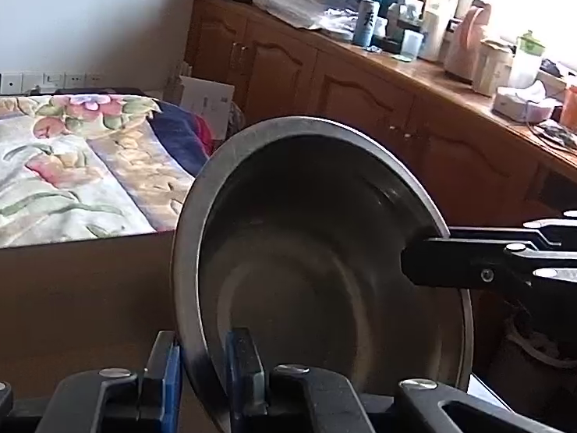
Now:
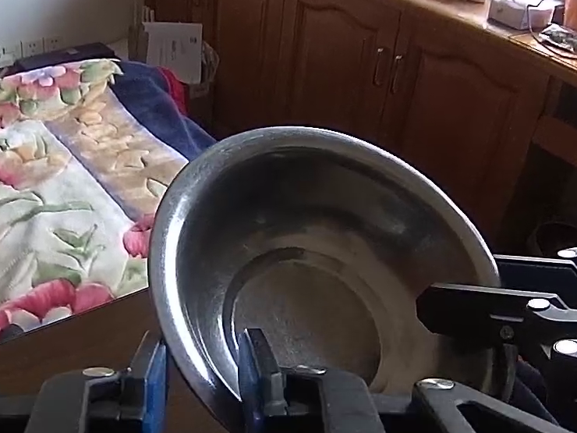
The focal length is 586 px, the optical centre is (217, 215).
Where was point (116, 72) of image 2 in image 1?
[155, 109]
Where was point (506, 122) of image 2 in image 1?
[495, 202]
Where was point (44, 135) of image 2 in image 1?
[85, 150]
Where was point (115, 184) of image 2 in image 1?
[143, 199]
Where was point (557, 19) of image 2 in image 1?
[555, 116]
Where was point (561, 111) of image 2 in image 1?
[545, 196]
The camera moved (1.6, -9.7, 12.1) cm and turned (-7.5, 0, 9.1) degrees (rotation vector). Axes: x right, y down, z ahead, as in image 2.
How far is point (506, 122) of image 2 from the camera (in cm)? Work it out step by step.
Same point in image 1: (495, 202)
Lens distortion: too large to triangulate
Depth ≈ 106.9 cm
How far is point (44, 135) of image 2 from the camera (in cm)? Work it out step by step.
Same point in image 1: (85, 150)
Lens distortion: too large to triangulate
Depth ≈ 105.8 cm
